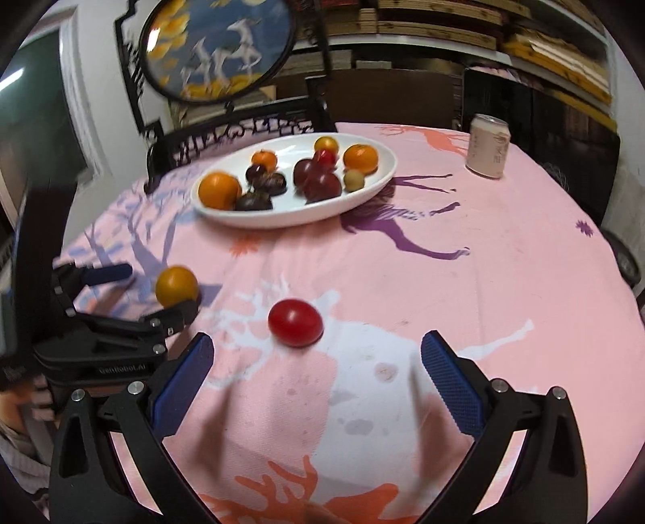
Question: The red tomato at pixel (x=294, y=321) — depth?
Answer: roughly 0.141 meters

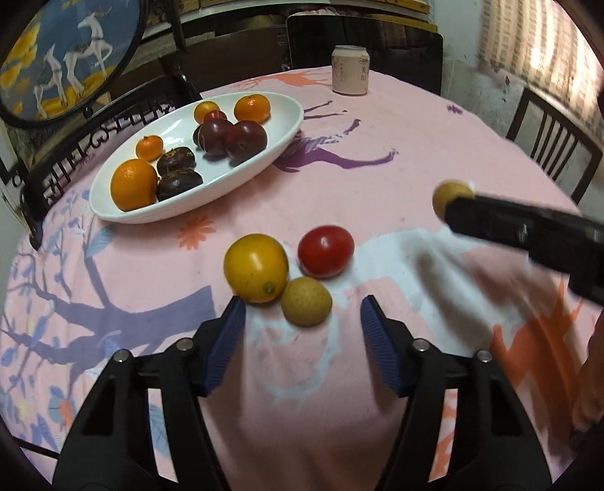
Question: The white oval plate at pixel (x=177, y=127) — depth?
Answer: roughly 0.276 meters

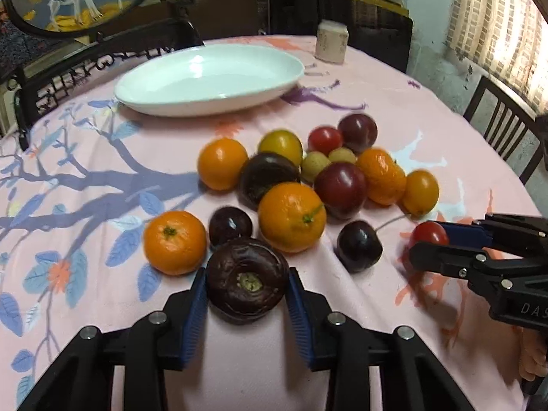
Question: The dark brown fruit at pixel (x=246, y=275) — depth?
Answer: roughly 0.108 meters

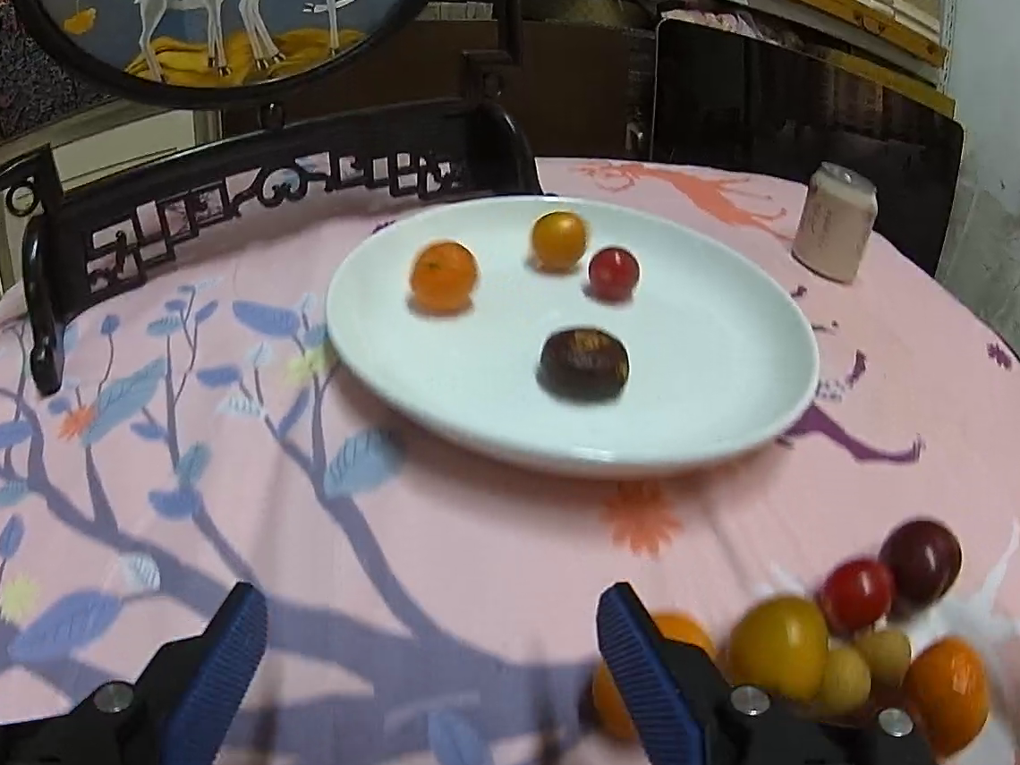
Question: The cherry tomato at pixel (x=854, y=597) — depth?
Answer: roughly 0.147 meters

